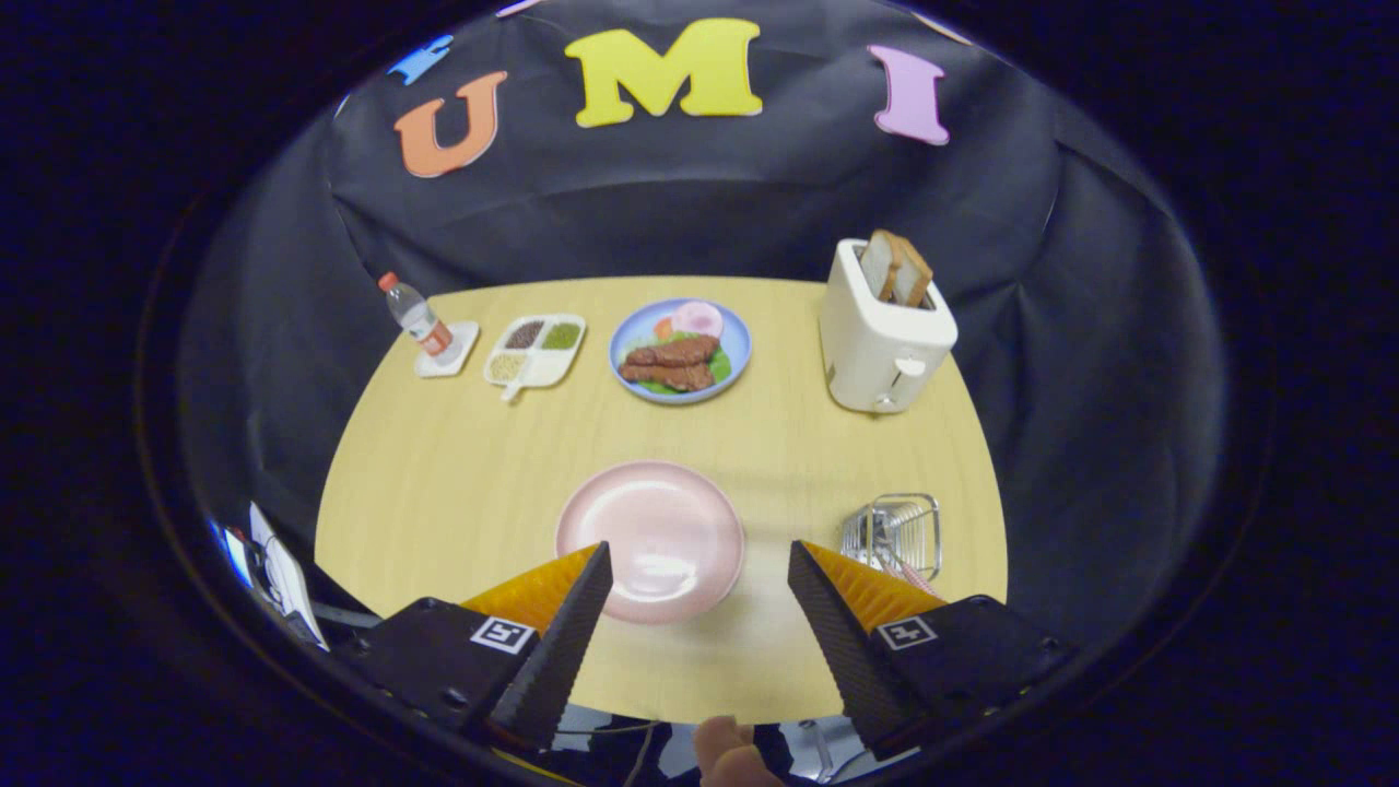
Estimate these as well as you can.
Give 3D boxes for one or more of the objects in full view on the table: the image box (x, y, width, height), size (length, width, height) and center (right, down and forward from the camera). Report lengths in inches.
pink plate: [555, 460, 189, 164]; [8.0, 7.4, 0.6]; [-2.1, 7.0, 13.4] in

